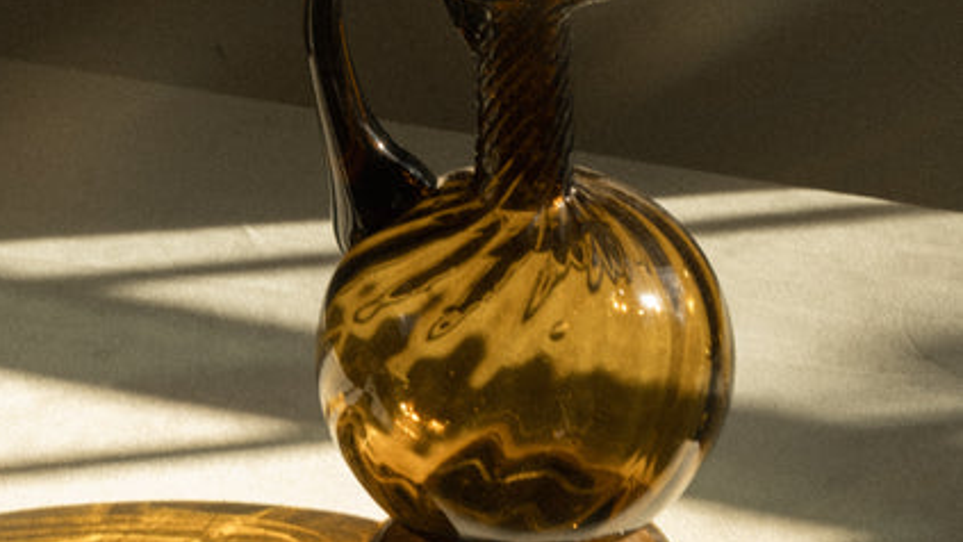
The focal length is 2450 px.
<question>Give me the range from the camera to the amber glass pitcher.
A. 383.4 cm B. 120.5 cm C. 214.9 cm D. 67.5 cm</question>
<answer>D</answer>
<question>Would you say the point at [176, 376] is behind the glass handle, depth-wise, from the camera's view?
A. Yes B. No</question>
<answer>A</answer>
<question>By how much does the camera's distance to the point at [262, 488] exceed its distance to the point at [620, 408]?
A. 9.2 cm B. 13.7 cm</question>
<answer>B</answer>
